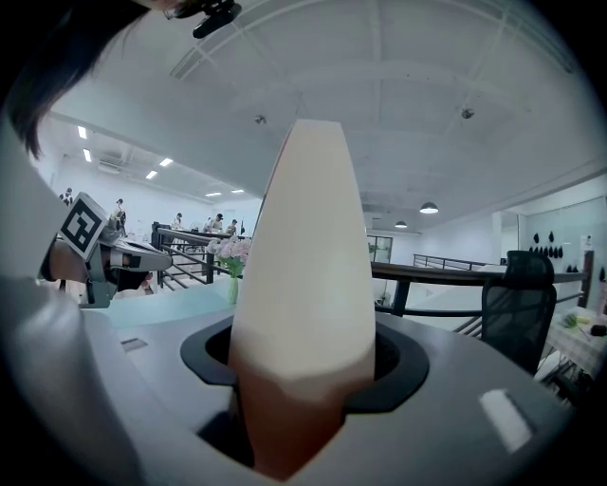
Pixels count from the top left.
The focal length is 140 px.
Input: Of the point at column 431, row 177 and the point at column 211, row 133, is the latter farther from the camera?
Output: no
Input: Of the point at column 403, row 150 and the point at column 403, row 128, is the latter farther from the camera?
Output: no
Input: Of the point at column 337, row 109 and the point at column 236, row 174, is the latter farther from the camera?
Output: yes
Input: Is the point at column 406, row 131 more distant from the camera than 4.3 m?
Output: no
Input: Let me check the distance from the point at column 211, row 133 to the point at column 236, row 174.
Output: 1.1 m
